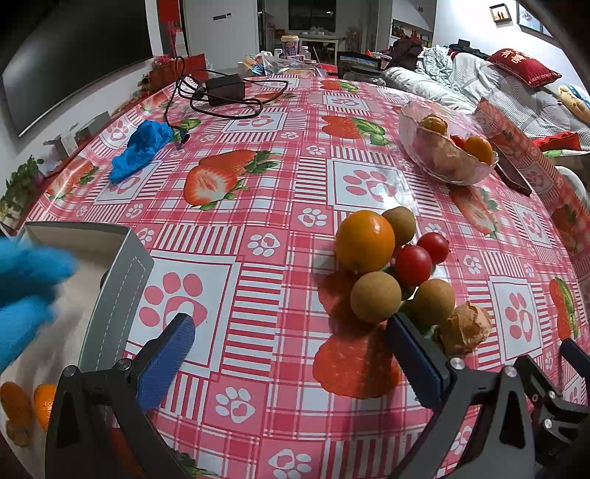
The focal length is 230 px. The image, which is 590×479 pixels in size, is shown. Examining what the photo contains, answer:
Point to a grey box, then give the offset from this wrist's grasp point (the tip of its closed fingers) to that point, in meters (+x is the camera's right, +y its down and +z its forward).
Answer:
(122, 280), offset (-0.091, -0.019, -0.032)

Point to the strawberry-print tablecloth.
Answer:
[258, 206]

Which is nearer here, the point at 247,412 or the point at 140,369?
the point at 140,369

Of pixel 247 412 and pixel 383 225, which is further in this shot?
pixel 383 225

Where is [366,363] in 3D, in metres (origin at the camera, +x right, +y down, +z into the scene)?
(0.039, 0.056, 0.100)

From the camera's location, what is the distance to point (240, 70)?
775mm

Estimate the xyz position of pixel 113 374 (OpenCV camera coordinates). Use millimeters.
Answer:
(-65, 45, 55)

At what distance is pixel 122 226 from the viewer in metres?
0.107

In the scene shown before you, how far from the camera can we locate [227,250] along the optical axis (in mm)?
140

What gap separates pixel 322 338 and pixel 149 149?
0.849 ft

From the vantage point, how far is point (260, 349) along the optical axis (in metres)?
0.105

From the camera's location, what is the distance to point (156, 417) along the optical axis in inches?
3.11

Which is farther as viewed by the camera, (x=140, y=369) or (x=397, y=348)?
(x=397, y=348)

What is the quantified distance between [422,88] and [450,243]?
72.18 inches

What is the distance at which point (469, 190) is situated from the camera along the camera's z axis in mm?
186

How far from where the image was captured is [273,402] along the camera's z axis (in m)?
0.089

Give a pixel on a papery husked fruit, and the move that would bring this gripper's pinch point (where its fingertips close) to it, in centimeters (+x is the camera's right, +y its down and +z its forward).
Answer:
[467, 328], offset (9.3, 0.5, -4.4)

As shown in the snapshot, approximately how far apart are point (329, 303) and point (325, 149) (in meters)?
0.161

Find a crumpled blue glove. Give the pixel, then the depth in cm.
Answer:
(142, 149), 21.4 cm

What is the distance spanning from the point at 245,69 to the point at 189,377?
1.075 meters

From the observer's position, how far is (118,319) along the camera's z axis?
9.4cm
